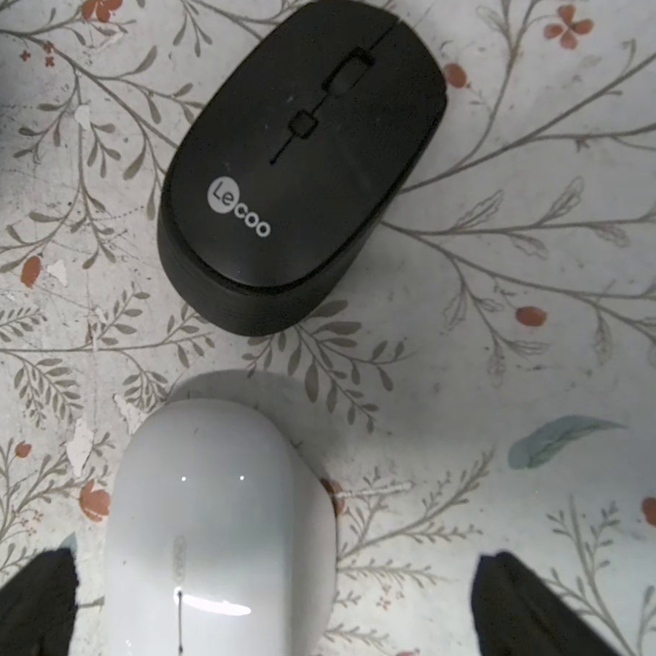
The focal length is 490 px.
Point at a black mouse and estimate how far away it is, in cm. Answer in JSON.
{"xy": [302, 147], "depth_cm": 13.0}
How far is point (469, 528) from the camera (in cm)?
14.7
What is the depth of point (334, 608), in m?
0.155
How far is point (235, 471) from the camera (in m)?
0.138
